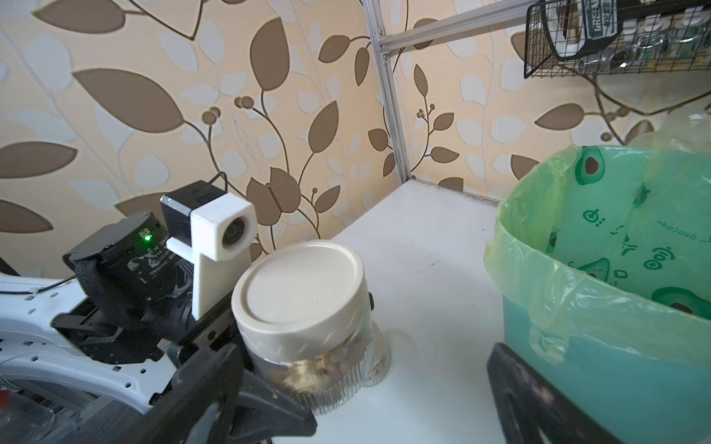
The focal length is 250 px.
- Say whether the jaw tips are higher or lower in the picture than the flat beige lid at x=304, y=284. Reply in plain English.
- In the picture, the jaw tips appear lower than the flat beige lid at x=304, y=284.
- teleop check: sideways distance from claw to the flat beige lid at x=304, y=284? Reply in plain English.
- Estimate: 3.5 cm to the left.
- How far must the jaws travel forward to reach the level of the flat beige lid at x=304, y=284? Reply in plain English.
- It's 5.4 cm.
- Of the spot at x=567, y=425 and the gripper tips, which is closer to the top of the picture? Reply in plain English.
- The gripper tips are closer to the top edge than the spot at x=567, y=425.
